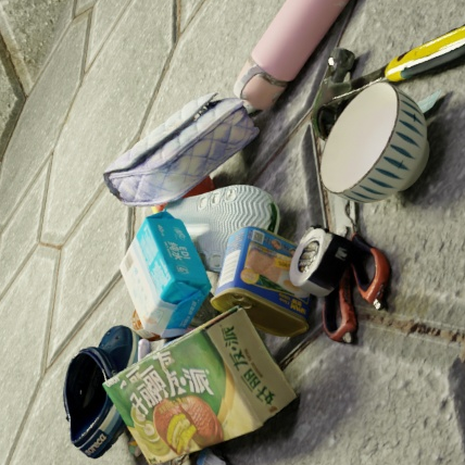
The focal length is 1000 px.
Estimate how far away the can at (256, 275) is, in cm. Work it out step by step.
Opposite edges: (263, 228), (263, 332)
Physical size parallel to the image plane ≈ 10.8 cm
Size in the image = 332 - 228 = 104 px
Distance from the camera = focal length · physical size / size in the image = 1000 · 10.8 / 104 = 103.8 cm
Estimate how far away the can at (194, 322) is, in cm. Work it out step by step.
Opposite edges: (134, 330), (216, 309)
Physical size parallel to the image plane ≈ 11.0 cm
Size in the image = √((216 - 134)² + (330 - 309)²) = 85 px
Distance from the camera = focal length · physical size / size in the image = 1000 · 11.0 / 85 = 129.4 cm
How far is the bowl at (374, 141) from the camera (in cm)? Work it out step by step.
Opposite edges: (373, 82), (372, 202)
Physical size parallel to the image plane ≈ 11.5 cm
Size in the image = √((373 - 372)² + (202 - 82)²) = 120 px
Distance from the camera = focal length · physical size / size in the image = 1000 · 11.5 / 120 = 95.8 cm
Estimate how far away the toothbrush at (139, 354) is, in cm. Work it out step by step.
Opposite edges: (144, 338), (132, 455)
Physical size parallel to the image plane ≈ 14.5 cm
Size in the image = √((144 - 132)² + (455 - 338)²) = 118 px
Distance from the camera = focal length · physical size / size in the image = 1000 · 14.5 / 118 = 122.9 cm
